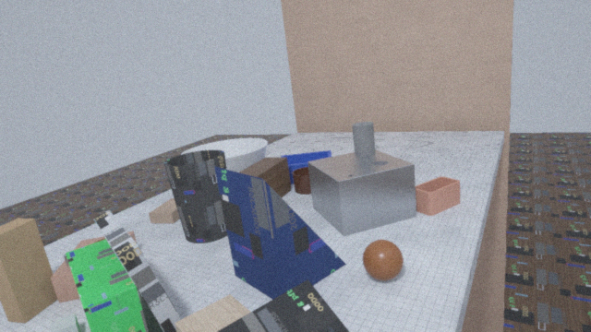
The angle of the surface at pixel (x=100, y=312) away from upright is 0 deg.
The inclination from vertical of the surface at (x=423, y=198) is 0 deg.
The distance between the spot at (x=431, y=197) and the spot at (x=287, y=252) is 25 centimeters.
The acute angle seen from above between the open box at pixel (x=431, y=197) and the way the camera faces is 61 deg.
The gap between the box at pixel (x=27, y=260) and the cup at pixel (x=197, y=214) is 16 centimeters.
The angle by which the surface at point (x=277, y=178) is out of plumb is 0 deg.
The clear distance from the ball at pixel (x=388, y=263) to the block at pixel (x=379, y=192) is 9 centimeters.
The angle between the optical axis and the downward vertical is 74 deg.
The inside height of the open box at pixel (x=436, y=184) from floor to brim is 3 centimeters.
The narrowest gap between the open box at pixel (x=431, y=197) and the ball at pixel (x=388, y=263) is 15 centimeters.
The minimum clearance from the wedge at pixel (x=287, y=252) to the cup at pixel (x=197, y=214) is 10 centimeters.
